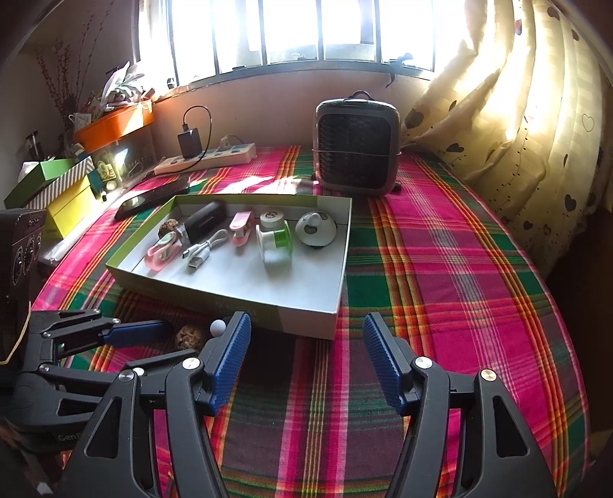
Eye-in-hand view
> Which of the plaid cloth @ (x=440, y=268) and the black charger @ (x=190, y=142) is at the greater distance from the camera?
black charger
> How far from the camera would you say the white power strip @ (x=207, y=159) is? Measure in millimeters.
443
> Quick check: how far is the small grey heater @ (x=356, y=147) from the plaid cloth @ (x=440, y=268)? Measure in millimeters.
174
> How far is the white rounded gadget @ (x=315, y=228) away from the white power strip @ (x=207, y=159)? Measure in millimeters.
355
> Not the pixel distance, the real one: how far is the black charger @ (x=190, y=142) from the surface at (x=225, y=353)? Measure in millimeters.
513
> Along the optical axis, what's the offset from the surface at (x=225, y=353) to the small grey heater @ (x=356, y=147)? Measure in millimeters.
183
